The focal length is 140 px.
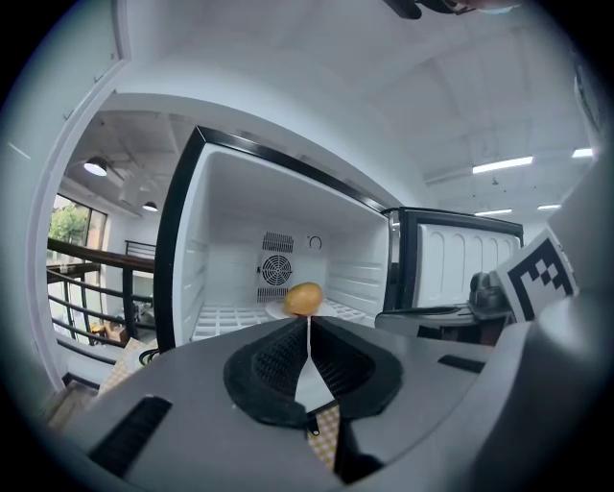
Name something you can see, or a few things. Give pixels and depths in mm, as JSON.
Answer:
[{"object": "food", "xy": [304, 299], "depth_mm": 270}]

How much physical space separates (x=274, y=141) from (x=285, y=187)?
130.5cm

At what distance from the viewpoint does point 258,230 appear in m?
0.362

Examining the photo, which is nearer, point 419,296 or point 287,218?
point 419,296

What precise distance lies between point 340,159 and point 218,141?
4.953ft

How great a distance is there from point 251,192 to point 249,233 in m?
0.144

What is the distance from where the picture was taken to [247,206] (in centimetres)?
28.8

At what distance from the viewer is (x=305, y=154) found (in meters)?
1.307

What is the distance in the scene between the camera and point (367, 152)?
1637 millimetres

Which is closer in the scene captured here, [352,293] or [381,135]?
[352,293]

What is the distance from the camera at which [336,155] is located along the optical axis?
1.304 m

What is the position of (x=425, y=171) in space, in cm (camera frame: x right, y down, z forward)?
(307.1, -194.6, 292.4)

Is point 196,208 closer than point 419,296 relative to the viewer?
Yes

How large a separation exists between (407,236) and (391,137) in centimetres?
296.5

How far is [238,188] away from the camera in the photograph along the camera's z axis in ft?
0.690

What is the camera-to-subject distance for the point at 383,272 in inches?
12.21

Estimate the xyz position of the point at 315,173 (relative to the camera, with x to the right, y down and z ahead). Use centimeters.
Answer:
(1.1, -11.0, 20.5)

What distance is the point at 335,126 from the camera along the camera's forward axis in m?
1.345
